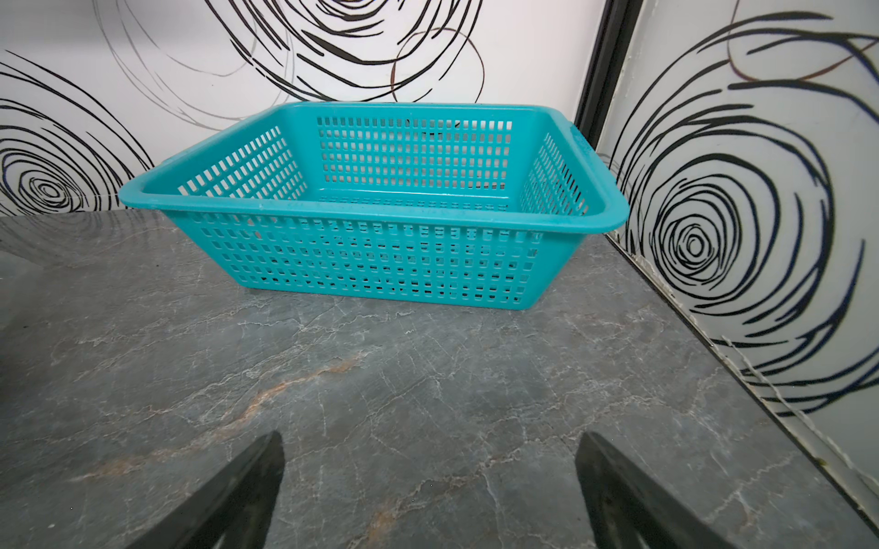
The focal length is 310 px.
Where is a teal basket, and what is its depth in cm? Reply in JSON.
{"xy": [279, 187], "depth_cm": 37.5}
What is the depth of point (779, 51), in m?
0.233
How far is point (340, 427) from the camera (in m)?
0.201
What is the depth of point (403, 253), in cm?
22.7
